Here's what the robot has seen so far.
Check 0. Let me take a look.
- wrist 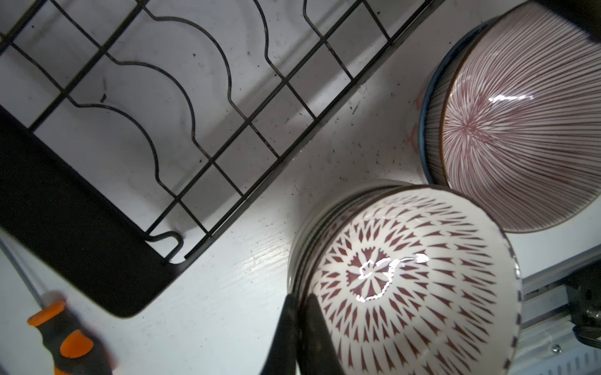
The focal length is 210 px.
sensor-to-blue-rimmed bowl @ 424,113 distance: 12 centimetres
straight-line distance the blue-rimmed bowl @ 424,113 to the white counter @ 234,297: 20 centimetres
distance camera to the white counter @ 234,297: 19 centimetres
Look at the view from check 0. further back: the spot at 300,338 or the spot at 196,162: the spot at 196,162
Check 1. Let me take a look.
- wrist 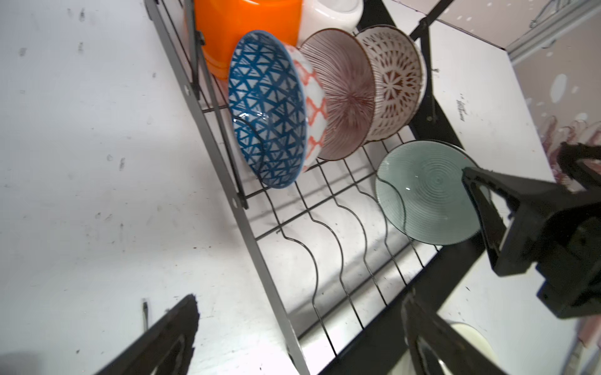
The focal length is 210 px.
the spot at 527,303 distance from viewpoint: 35 centimetres
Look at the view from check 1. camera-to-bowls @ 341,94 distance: 24 centimetres
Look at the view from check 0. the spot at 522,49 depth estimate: 12 centimetres
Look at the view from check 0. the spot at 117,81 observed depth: 14 centimetres
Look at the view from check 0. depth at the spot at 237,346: 19 centimetres
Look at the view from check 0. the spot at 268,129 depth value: 16 centimetres
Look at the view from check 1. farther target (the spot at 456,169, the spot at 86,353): the spot at 456,169
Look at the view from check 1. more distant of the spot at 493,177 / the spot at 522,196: the spot at 493,177
